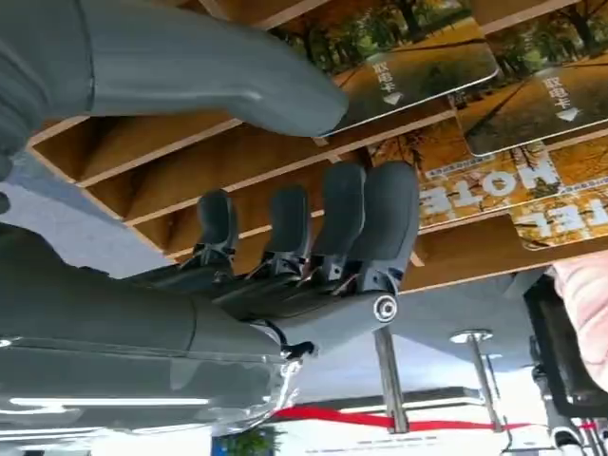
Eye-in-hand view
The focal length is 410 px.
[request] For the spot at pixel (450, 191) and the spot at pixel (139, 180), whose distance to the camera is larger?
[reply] the spot at pixel (139, 180)
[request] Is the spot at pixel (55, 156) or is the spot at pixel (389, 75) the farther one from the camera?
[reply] the spot at pixel (55, 156)
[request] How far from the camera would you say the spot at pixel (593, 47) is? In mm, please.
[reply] 144 mm
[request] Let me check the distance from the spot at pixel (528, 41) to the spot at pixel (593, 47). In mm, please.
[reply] 23 mm
